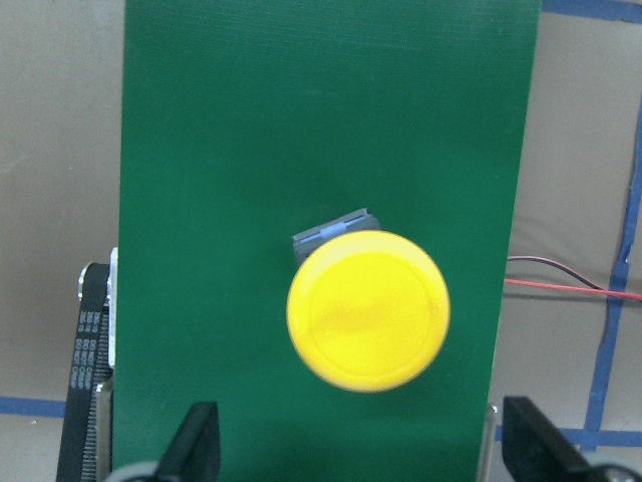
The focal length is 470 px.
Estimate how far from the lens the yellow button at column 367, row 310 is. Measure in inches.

5.5 inches

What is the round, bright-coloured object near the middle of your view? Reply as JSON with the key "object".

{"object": "yellow button"}

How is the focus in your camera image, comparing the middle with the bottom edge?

Sharp in the middle, blurry at the bottom edge

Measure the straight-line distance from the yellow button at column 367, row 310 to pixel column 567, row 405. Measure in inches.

7.8 inches

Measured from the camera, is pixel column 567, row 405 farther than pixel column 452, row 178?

Yes

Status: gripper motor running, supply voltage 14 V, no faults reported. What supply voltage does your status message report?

The reported supply voltage is 14 V.

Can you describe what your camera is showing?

A round yellow button and a small dark grey piece are on a dark green panel, with red and black wires to the right, blue tape lines on the grey surface around it, and dark gripper fingers at the bottom.

